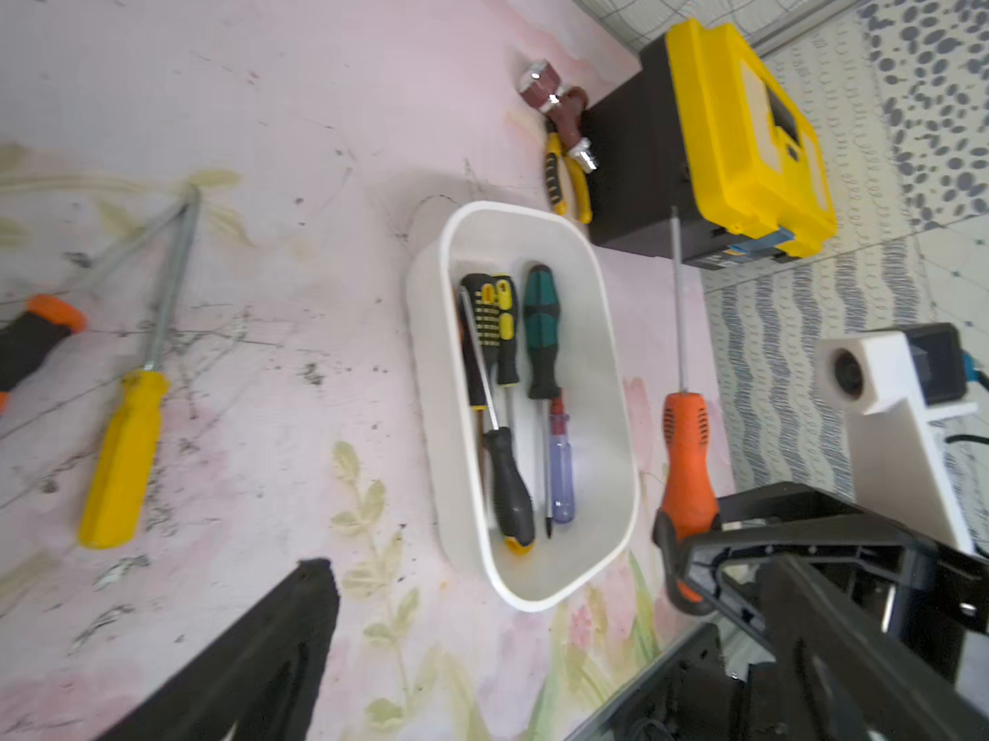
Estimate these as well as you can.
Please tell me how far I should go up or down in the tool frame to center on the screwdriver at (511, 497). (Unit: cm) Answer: 15.9 down
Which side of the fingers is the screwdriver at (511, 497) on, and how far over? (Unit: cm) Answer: 2.7 left
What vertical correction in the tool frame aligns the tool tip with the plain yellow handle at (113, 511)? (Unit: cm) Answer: 5.8 down
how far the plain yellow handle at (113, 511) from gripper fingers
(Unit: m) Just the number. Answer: 0.200
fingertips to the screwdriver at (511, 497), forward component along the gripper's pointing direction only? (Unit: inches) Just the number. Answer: 6.9
